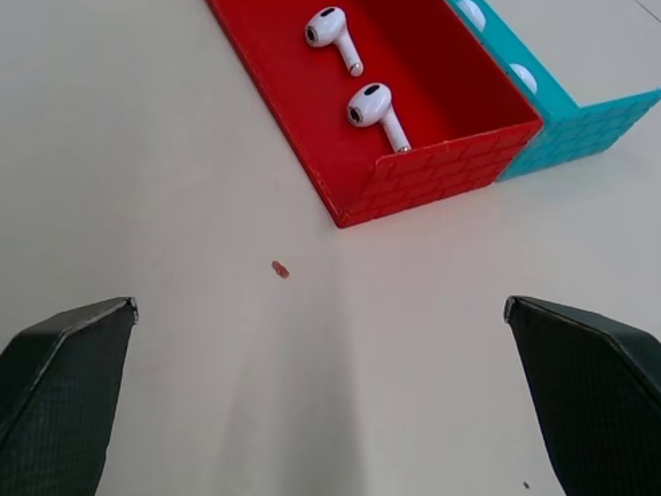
> How far does point (80,181) lie from the point of view of this shot (centimetres)? Reply in plain English.
The scene depth at point (80,181) is 20.6 cm.
> Is it the case that point (398,370) is closer to the camera than point (404,76)?
Yes.
> What is the distance between the camera and point (490,127) (centimetres)? Reply in plain English.
The camera is separated from point (490,127) by 25.1 cm.
